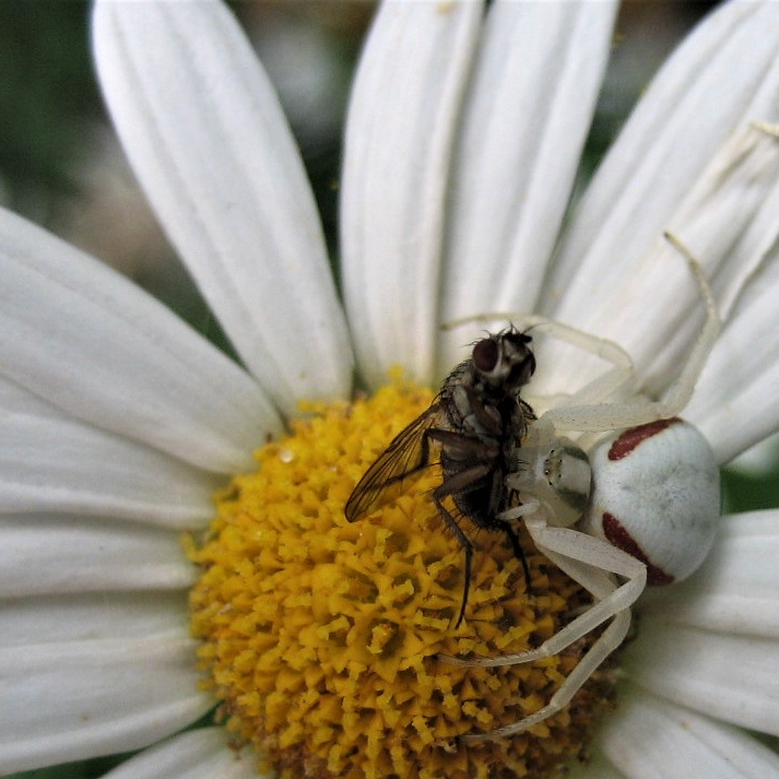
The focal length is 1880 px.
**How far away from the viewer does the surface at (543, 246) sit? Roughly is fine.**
7 centimeters

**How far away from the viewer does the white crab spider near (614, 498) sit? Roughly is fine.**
7 centimeters

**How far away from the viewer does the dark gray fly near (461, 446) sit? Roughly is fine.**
6 centimeters

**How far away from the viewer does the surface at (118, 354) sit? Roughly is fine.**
7 centimeters

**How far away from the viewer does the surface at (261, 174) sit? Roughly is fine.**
7 centimeters

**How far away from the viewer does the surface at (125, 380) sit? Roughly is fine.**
7 centimeters

